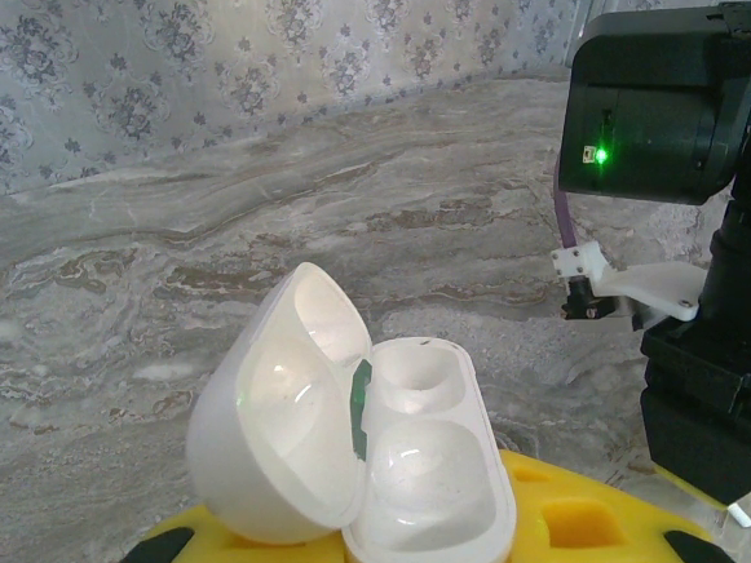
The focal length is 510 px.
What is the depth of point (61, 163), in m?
0.449
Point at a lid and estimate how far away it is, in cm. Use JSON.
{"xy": [291, 378], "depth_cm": 6.6}
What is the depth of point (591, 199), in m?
0.485
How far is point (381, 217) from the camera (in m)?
0.434
